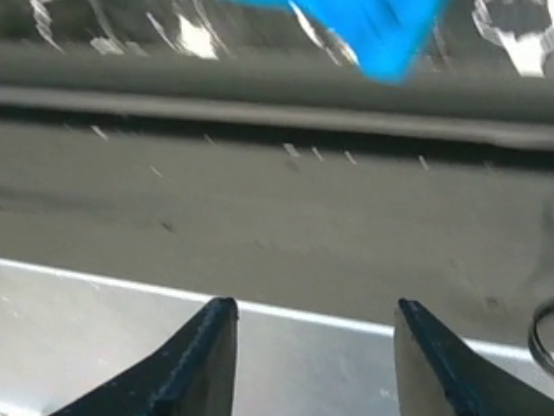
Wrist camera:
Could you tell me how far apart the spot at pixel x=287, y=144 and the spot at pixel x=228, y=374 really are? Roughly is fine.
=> 13 centimetres
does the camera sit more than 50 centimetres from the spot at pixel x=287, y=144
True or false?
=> false
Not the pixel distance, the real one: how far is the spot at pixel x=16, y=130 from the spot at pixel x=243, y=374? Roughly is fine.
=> 23 centimetres
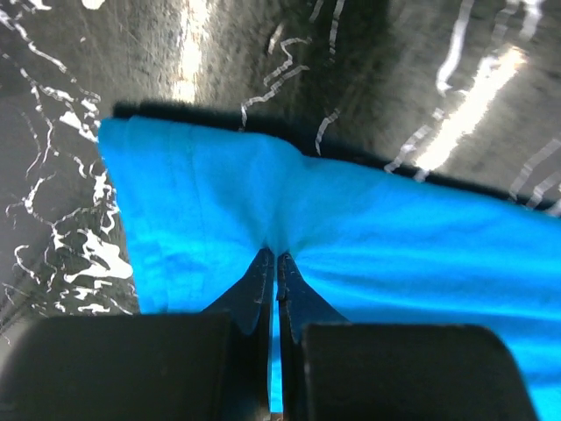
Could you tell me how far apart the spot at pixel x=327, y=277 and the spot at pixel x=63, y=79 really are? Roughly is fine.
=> 12 centimetres
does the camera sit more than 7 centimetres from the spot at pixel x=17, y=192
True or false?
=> true
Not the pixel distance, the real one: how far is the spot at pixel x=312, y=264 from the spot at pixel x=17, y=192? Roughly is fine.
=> 13 centimetres
